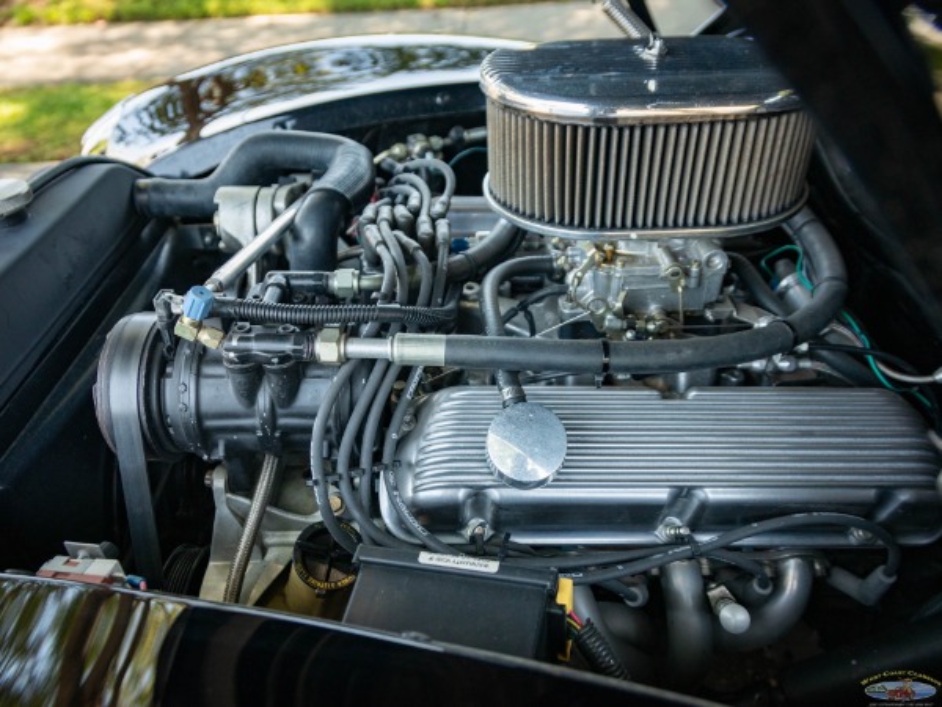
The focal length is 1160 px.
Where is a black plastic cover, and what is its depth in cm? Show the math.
Pixel: (457, 600)
Edges: (354, 585), (564, 619)
Size in pixels = √((564 - 354)² + (619 - 585)²) = 213 px
Physical size ≈ 17.5 cm
Distance = focal length × physical size / size in pixels = 1160 × 17.5 / 213 = 95.3 cm
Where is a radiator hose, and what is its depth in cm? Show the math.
Pixel: (266, 168)
Edges: (137, 187), (372, 187)
Size in pixels = 372 - 137 = 235 px
Physical size ≈ 27.1 cm
Distance = focal length × physical size / size in pixels = 1160 × 27.1 / 235 = 133.8 cm
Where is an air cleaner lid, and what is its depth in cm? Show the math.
Pixel: (638, 80)
Edges: (481, 80), (792, 90)
Size in pixels = √((792 - 481)² + (90 - 80)²) = 311 px
Physical size ≈ 28.9 cm
Distance = focal length × physical size / size in pixels = 1160 × 28.9 / 311 = 107.8 cm
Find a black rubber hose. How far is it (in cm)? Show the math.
Pixel: (616, 351)
Edges: (446, 357), (792, 344)
Size in pixels = √((792 - 446)² + (357 - 344)²) = 346 px
Physical size ≈ 31.4 cm
Distance = focal length × physical size / size in pixels = 1160 × 31.4 / 346 = 105.3 cm
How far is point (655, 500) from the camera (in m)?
1.046
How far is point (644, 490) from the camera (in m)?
1.045
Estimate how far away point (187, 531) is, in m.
1.260
